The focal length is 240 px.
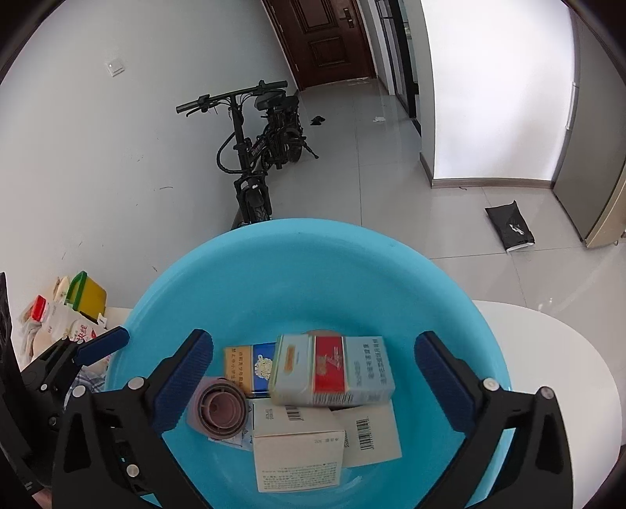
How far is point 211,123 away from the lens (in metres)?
1.234

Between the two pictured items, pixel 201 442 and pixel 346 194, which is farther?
pixel 346 194

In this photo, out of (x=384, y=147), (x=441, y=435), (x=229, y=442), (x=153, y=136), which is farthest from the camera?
(x=384, y=147)

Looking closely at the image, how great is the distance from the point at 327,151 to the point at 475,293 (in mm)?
1482

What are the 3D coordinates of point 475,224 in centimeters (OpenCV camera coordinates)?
(85.9, -20.1, 103.4)

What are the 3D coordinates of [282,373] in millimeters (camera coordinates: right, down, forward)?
(-19, 74, 147)

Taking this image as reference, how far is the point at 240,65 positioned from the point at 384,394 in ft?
7.721

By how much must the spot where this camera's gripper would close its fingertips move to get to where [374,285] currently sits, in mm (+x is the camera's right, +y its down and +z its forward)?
(40, -22, 26)

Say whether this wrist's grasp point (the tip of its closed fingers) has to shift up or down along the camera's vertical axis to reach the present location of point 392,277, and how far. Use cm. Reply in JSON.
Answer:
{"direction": "up", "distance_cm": 2.7}

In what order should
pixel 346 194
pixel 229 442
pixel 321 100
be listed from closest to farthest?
pixel 229 442, pixel 346 194, pixel 321 100

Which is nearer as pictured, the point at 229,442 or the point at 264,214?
the point at 229,442

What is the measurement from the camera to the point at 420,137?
158.0cm

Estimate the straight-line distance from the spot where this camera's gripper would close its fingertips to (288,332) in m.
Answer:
0.106

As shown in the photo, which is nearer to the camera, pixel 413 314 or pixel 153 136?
pixel 413 314

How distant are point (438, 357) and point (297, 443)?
100 mm

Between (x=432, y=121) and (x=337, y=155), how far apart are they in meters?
0.856

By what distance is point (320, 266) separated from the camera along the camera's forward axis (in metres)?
0.176

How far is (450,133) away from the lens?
952mm

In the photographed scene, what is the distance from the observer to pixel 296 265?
18.5 centimetres

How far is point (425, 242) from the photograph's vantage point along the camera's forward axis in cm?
107.8

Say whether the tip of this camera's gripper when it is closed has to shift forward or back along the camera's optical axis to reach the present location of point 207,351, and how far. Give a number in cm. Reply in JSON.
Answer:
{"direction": "back", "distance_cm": 2.9}

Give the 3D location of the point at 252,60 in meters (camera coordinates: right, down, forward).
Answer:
(-0.578, -1.991, 1.686)

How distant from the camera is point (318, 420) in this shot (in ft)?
0.441

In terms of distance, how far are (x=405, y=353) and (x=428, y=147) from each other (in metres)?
1.397

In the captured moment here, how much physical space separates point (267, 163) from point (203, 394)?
58.42 inches

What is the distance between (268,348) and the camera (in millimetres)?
227

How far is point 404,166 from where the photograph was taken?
142.8cm
